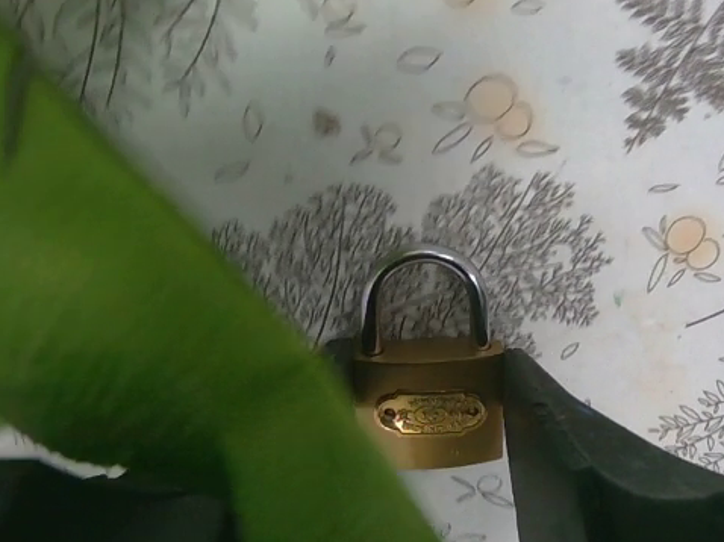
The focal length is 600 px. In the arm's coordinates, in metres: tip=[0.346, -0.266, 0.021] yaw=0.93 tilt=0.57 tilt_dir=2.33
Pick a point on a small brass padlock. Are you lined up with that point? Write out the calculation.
Small brass padlock: pixel (430, 394)
Spot straight below the gripper: (428, 358)
Gap right in the picture ≈ 0.000 m
Gap up in the picture ≈ -0.003 m
Picture right, in the arm's axes = (cos(yaw), sin(yaw)) = (cos(0.93), sin(0.93)) = (0.598, 0.802)
Picture up, in the arm's axes = (-sin(yaw), cos(yaw)) = (-0.802, 0.598)
Move = gap right × picture right + gap up × picture up = 0.000 × (0.598, 0.802) + (-0.003) × (-0.802, 0.598) = (0.002, -0.002) m
Goal = tip + move = (0.346, -0.266) + (0.002, -0.002) = (0.348, -0.268) m
Distance to move = √(0.002² + (-0.002)²) = 0.003 m
Lined up (within 0.02 m)? 0.003 < 0.02, so yes
